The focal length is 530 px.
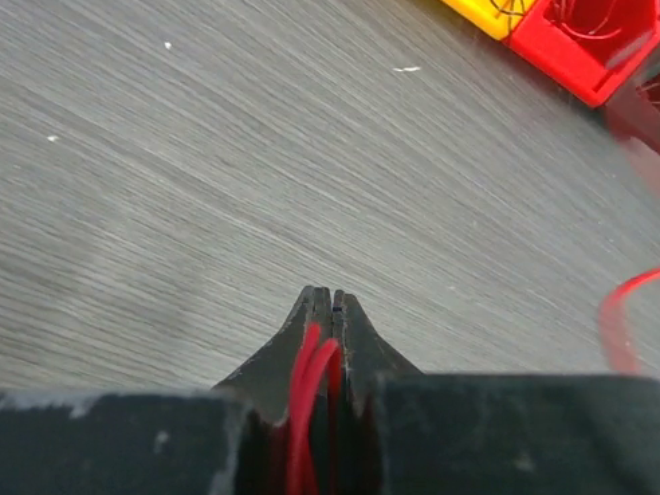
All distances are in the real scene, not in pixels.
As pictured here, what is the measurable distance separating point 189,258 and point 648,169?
0.48 meters

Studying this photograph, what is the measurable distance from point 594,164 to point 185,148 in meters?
0.37

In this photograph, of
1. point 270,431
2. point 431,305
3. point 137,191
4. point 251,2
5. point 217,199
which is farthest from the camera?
point 431,305

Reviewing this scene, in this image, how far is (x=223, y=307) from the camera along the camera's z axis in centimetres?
25.2

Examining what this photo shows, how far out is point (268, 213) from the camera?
0.27m

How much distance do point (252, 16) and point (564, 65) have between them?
0.790 feet

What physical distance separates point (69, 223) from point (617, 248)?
0.44 metres

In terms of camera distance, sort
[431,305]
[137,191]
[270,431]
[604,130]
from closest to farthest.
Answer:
[270,431] < [137,191] < [431,305] < [604,130]

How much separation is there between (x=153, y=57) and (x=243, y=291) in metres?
0.12

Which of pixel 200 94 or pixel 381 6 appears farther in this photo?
pixel 381 6

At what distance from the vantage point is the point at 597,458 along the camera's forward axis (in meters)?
0.03

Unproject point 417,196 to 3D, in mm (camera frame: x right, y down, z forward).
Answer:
(56, -32, 333)

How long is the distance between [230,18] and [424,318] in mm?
203

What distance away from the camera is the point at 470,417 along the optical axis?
0.03 meters

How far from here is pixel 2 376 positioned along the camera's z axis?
0.655 feet

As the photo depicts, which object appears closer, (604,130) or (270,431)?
(270,431)

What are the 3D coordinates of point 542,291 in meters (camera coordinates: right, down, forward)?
(0.160, 0.033, 0.392)

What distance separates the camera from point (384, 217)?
0.32 meters

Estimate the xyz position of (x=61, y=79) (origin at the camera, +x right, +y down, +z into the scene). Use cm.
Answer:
(-11.5, -7.2, 22.5)

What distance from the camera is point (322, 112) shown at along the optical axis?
0.30 metres

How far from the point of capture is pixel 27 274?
209mm

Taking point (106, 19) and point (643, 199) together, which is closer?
point (106, 19)

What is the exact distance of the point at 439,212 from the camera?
342mm
